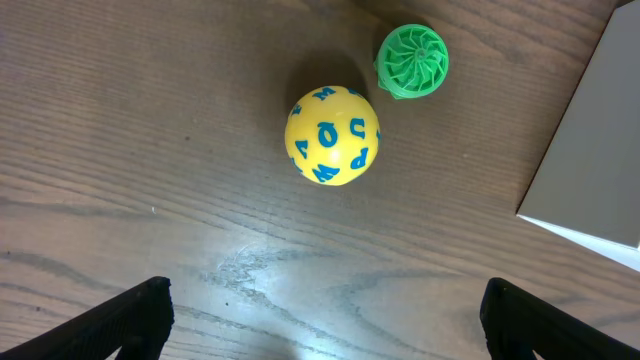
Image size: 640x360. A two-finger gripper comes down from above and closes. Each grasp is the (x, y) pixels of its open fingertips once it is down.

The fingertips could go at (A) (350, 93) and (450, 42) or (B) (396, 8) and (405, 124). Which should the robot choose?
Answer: B

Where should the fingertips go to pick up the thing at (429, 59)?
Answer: [[377, 27], [435, 104]]

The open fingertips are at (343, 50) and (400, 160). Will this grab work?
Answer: No

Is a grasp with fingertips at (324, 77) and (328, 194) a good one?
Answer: Yes

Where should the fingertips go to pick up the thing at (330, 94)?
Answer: [[299, 81], [360, 189]]

